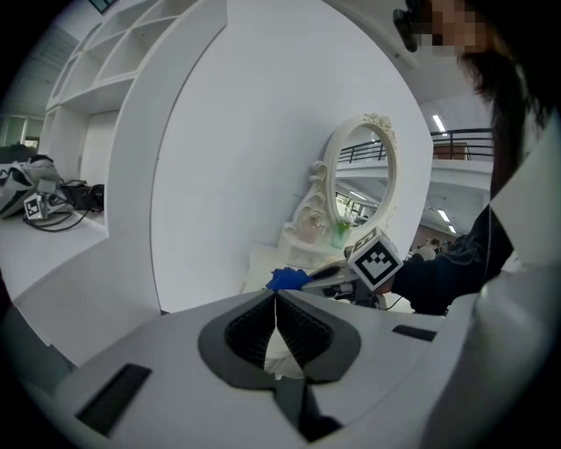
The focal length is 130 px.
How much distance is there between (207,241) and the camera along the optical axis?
0.56 m

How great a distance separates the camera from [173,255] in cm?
54.2

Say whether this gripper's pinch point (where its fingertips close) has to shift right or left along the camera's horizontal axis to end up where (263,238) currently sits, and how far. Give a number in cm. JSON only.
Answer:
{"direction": "left", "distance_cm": 7.6}

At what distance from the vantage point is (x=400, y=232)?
0.77m

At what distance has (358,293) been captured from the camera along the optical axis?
188mm

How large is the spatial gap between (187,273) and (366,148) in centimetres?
114.6

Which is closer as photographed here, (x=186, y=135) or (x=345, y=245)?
(x=186, y=135)

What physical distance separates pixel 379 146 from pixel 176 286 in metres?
1.39

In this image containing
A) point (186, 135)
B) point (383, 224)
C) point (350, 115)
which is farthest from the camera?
point (383, 224)

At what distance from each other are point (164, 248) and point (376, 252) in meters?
0.79

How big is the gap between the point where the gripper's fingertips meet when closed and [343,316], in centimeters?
5.9

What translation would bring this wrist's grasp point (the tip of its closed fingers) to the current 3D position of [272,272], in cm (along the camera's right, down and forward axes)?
(-2.6, 10.5, 30.2)

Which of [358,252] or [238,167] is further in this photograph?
[238,167]

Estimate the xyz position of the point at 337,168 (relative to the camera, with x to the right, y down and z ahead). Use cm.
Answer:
(28.3, -25.8, 56.4)

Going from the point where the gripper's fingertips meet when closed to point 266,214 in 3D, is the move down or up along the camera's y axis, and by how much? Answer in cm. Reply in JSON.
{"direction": "up", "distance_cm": 9.5}

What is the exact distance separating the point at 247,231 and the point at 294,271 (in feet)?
1.16

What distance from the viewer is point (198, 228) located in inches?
21.17

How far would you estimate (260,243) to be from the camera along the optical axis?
615 mm

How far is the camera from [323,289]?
0.23 metres

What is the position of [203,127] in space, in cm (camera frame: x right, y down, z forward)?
(-30.6, -39.8, 43.2)

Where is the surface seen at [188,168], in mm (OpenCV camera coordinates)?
(-376, -230, 467)

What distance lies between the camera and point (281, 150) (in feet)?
1.72

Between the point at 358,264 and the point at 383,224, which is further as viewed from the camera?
the point at 383,224

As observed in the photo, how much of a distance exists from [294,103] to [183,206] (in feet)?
2.20

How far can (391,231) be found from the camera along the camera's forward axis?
730mm

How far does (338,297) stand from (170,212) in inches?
26.93

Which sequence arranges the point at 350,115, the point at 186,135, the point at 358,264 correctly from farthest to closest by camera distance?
1. the point at 350,115
2. the point at 186,135
3. the point at 358,264
